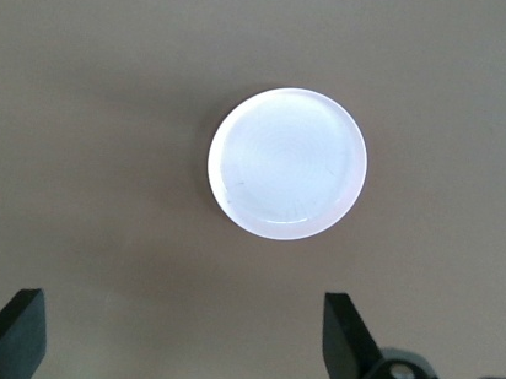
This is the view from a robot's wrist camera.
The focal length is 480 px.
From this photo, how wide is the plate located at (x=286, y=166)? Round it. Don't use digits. Nineteen centimetres
